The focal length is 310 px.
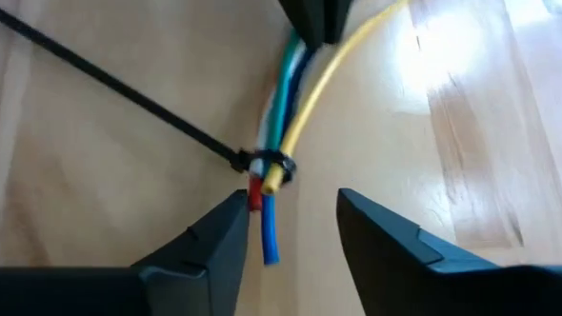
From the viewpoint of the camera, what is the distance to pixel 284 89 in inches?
5.09

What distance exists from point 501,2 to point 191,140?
236 millimetres

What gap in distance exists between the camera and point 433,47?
17.7 centimetres

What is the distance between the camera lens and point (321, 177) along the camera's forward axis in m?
0.128

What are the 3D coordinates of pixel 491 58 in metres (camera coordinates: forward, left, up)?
(0.193, -0.133, 0.063)

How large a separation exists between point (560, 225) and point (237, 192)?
0.179 meters

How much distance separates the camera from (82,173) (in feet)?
0.345

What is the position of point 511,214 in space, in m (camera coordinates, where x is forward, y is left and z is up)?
(0.155, -0.116, -0.029)

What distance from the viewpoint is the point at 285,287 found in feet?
0.367

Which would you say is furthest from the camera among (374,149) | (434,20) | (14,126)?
(434,20)

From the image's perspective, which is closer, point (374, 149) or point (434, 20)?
point (374, 149)

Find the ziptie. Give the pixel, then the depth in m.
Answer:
[113,88], 0.115 m

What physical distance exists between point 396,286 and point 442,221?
3.41 inches

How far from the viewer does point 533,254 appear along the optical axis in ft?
0.500

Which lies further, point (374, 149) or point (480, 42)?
point (480, 42)

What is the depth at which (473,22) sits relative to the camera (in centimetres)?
19.8

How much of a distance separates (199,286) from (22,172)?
0.289 feet

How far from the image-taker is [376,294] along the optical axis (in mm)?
77
